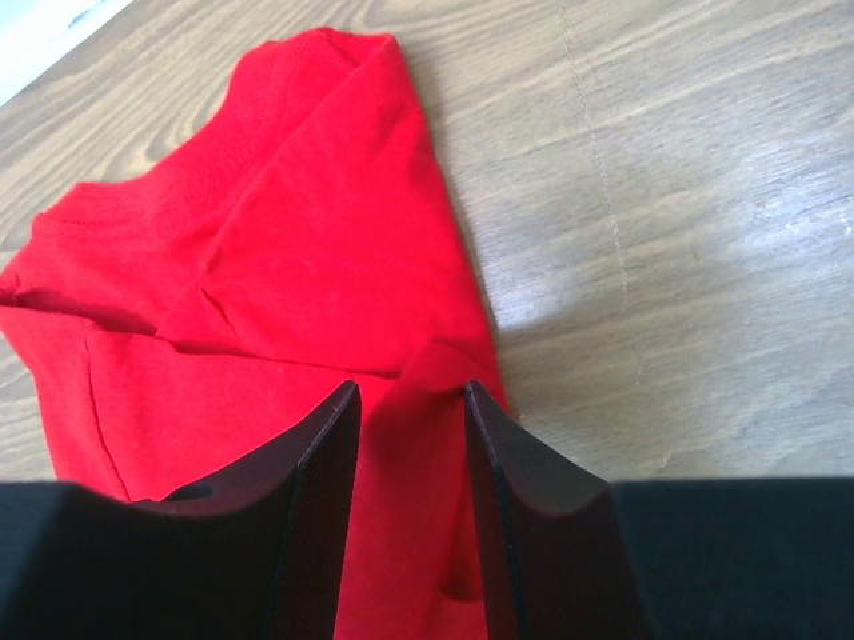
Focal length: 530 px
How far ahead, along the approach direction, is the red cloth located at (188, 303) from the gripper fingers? 0.064 m forward.
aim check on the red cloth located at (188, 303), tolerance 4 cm no
